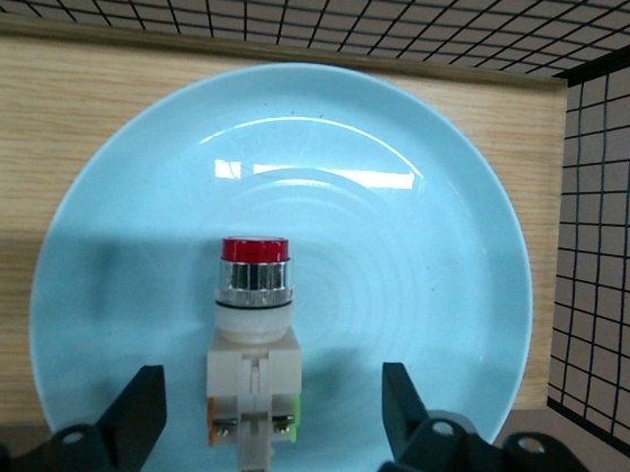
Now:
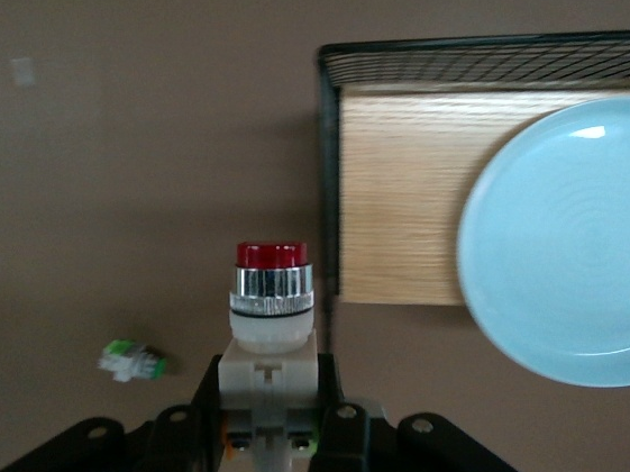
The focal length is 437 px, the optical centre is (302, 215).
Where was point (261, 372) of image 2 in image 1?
moved
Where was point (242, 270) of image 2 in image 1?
moved
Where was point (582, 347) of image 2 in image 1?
out of view
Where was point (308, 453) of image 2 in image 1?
on the gripper
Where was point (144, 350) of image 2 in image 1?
out of view
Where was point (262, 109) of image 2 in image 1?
out of view
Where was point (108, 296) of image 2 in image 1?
out of view
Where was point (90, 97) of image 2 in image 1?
out of view
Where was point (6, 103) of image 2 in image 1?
out of view
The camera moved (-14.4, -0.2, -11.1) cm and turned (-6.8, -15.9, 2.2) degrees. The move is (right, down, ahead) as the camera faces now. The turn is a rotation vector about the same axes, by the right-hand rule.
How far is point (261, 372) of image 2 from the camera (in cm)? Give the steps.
In image 1: it moved, so can't triangulate
Estimated depth ≈ 12.9 cm
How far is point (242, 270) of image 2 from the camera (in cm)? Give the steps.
In image 1: it moved, so can't triangulate
Estimated depth ≈ 14.6 cm
